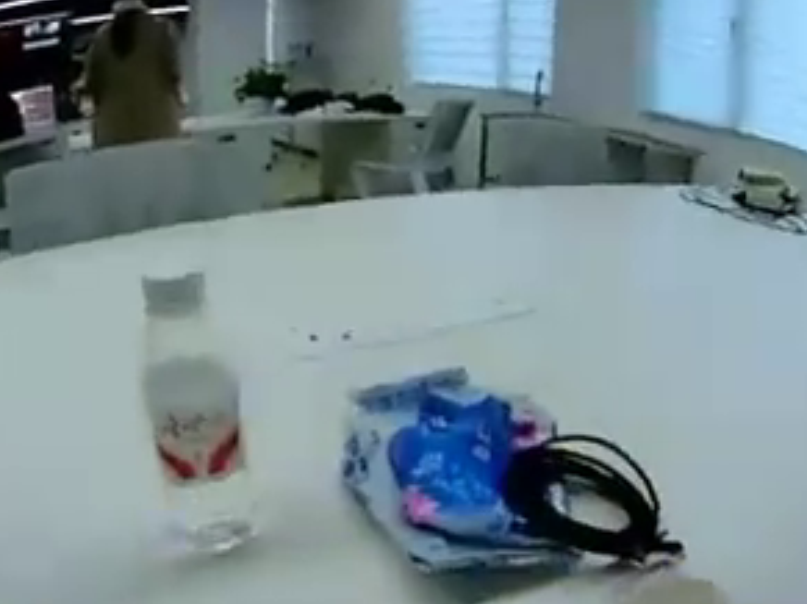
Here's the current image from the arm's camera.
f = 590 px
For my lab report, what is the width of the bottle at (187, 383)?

About 4.7 cm across.

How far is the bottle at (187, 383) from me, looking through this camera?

Around 28.5 cm.

